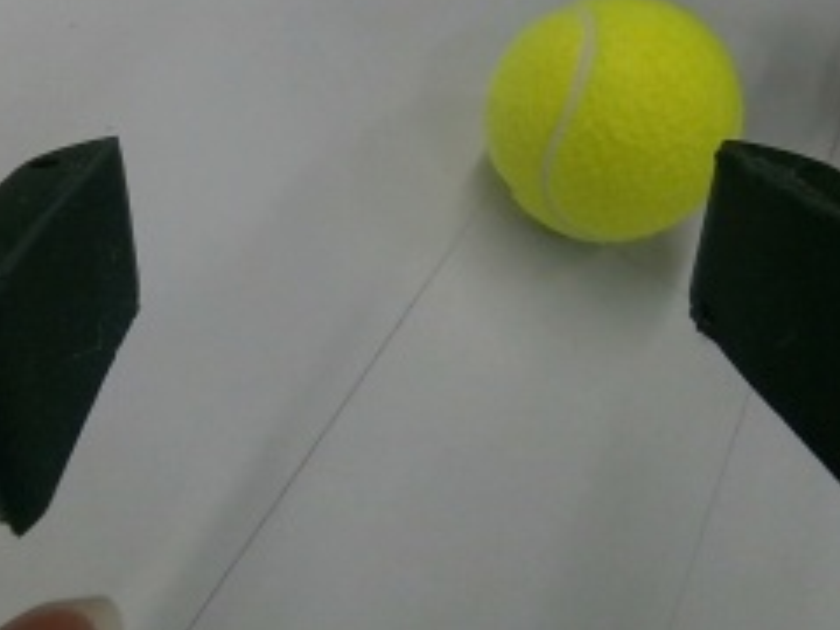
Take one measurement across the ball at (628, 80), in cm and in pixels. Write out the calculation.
Actual size ~ 6.3 cm
Opposite edges: (549, 224), (671, 3)
Size in pixels = sqrt((671 - 549)**2 + (224 - 3)**2) = 252 px
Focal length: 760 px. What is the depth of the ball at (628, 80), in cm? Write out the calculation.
Depth = focal length * actual size / size in pixels = 760 * 6.3 / 252 = 19.0 cm
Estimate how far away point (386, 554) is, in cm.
17.3
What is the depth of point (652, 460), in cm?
19.8
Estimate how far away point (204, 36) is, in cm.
24.2
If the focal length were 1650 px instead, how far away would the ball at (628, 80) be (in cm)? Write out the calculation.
Depth = focal length * actual size / size in pixels = 1650 * 6.3 / 252 = 41.2 cm
